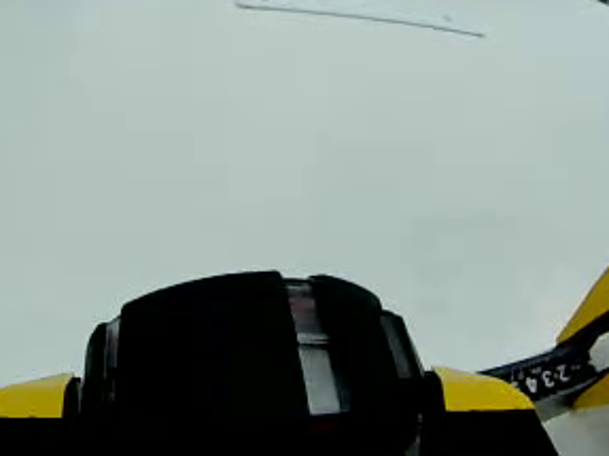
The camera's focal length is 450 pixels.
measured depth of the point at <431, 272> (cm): 21.1
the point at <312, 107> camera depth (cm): 29.1
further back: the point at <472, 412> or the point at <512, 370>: point at <512, 370>
